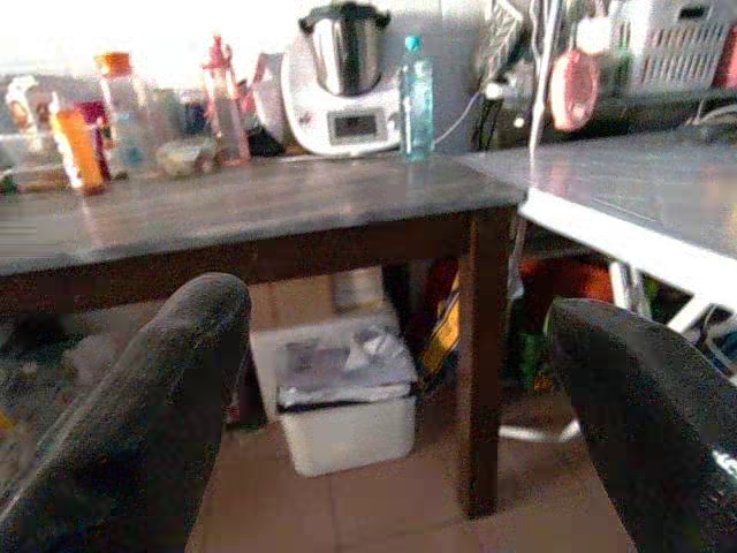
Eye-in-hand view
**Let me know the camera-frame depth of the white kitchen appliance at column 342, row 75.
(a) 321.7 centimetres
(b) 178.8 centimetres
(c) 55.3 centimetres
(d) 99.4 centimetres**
(d)

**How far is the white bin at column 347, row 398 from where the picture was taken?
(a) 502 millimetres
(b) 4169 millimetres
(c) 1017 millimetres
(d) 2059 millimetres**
(c)

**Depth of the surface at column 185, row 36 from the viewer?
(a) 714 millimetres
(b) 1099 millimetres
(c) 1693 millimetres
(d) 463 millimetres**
(b)

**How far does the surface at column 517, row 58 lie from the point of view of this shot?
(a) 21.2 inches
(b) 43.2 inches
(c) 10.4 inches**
(b)

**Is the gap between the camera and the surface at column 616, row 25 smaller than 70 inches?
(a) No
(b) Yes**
(b)

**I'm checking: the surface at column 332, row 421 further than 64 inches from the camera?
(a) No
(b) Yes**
(a)

